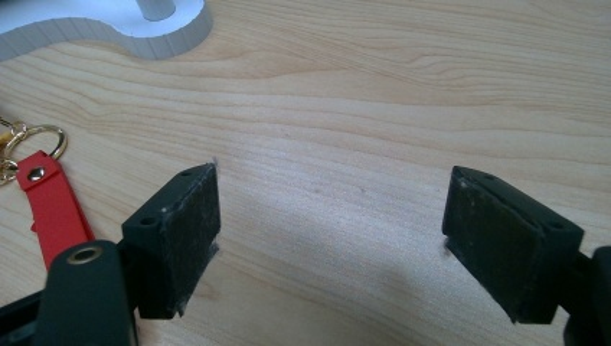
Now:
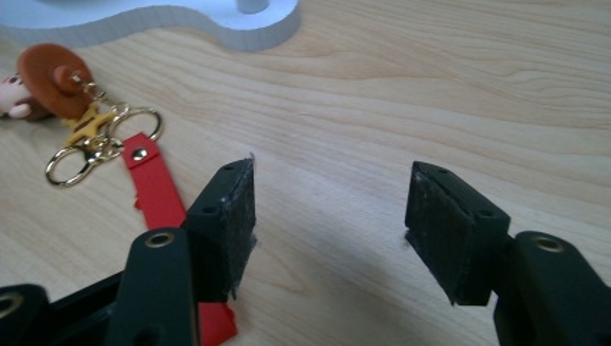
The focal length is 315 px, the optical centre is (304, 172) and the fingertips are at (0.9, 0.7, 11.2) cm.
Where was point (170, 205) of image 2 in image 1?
[72, 223]
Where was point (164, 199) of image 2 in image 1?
[66, 218]
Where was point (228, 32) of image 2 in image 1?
[134, 41]
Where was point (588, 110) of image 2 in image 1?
[482, 88]
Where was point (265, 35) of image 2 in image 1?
[173, 41]
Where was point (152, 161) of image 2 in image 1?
[51, 180]
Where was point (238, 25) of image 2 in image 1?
[144, 32]
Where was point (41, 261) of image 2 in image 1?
out of view
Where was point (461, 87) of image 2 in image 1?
[367, 76]
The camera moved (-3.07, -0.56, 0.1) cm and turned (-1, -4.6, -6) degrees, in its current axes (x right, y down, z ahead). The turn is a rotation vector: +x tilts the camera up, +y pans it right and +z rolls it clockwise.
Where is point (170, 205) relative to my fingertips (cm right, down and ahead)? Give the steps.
In image 1: (72, 223)
Lens distortion: small
Corrected for the turn = (72, 223) rotated by (1, 4.6, 6) degrees = (106, 193)
Disparity in x = 106 − 170 = -64 px
Pixels from centre = 106 − 304 = -198 px
Depth = (focal length × move right − pixels from centre × move ahead) / disparity = (315 × (-3.07) − (-198) × 0.1) / (-64) = (-967.05 − (-19.8)) / (-64) = -947.25 / (-64) = 14.8 cm
Right of the camera = (x − centre x) × depth / focal length = (170 − 304) × 14.8 / 315 = -6.3 cm
Down from the camera = (y − centre y) × depth / focal length = (205 − 172) × 14.8 / 315 = 1.6 cm
Offset = (right, down, depth) − fingertips = (-6.3, 1.6, 14.8) − (0.9, 0.7, 11.2) = (-7.2, 0.9, 3.6) cm
Between the fingers? no
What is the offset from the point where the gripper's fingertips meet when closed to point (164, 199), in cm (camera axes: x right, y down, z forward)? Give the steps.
In image 1: (66, 218)
Lens distortion: small
Corrected for the turn = (66, 218) rotated by (1, 4.6, 6) degrees = (101, 188)
Disparity in x = 101 − 164 = -63 px
Pixels from centre = 101 − 304 = -203 px
Depth = (focal length × move right − pixels from centre × move ahead) / disparity = (315 × (-3.07) − (-203) × 0.1) / (-63) = (-967.05 − (-20.3)) / (-63) = -946.75 / (-63) = 15.0 cm
Right of the camera = (x − centre x) × depth / focal length = (164 − 304) × 15.0 / 315 = -6.7 cm
Down from the camera = (y − centre y) × depth / focal length = (199 − 172) × 15.0 / 315 = 1.3 cm
Offset = (right, down, depth) − fingertips = (-6.7, 1.3, 15.0) − (0.9, 0.7, 11.2) = (-7.6, 0.6, 3.8) cm
Between the fingers? no
